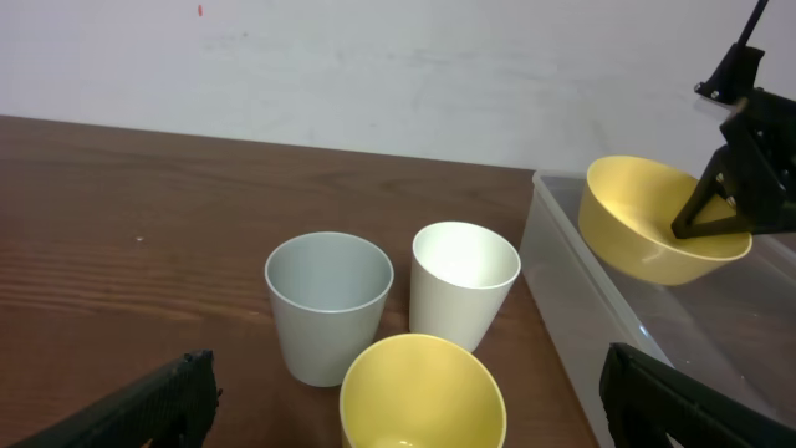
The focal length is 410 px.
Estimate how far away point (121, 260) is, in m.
0.35
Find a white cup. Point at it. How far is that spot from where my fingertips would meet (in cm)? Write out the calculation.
Where the fingertips would meet: at (397, 368), depth ≈ 9.5 cm
White cup: at (465, 263), depth ≈ 32.2 cm
Forward = object depth - fingertip depth = 32.2 - 9.5 = 22.7 cm
Right of the fingertips ≈ 5.2 cm
Down from the fingertips ≈ -0.3 cm
Distance = sqrt(forward^2 + right^2 + down^2) = sqrt(22.7^2 + 5.2^2 + (-0.3)^2) = 23.3 cm
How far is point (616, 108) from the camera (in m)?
0.58
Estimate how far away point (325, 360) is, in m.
0.25
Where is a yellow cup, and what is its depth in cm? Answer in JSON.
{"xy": [637, 192], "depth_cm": 35.7}
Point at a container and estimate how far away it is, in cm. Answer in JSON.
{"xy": [714, 324], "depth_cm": 37.8}
